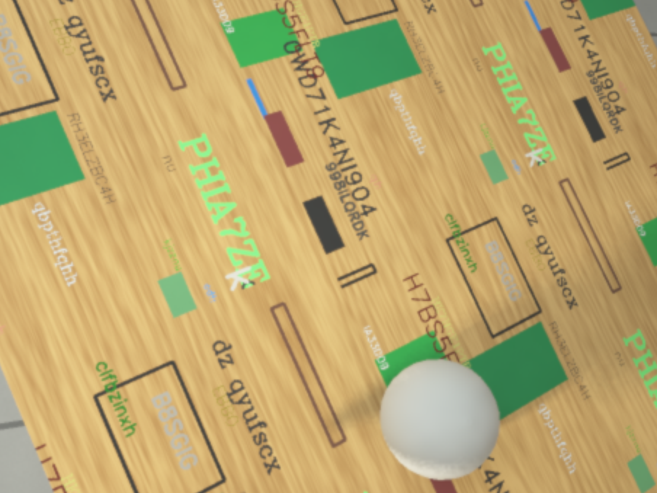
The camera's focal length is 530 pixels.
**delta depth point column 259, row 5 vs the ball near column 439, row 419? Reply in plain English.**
Roughly 71 millimeters.

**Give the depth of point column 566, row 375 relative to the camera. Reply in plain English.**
I'd estimate 257 millimeters.

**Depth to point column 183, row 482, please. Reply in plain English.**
Around 199 millimeters.

